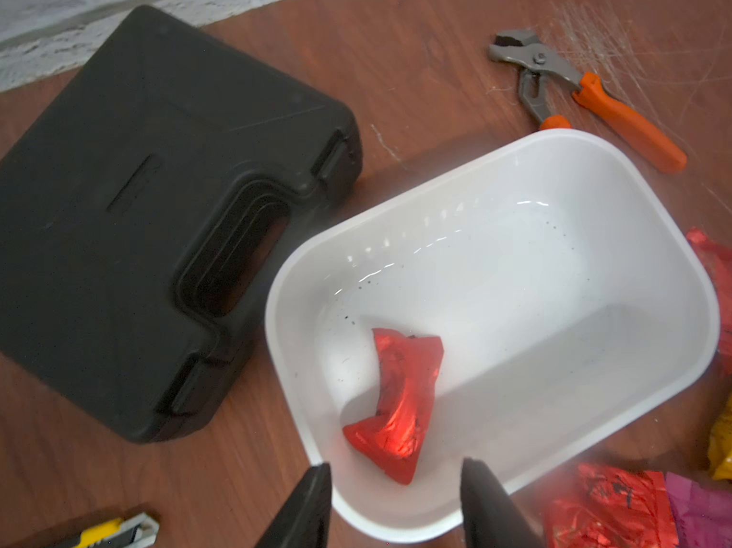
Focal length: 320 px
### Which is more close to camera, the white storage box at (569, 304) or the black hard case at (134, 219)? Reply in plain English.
Going with the black hard case.

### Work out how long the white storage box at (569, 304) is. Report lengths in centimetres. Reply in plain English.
close to 25.3 cm

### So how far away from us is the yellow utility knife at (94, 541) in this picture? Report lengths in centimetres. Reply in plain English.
20.8 cm, roughly.

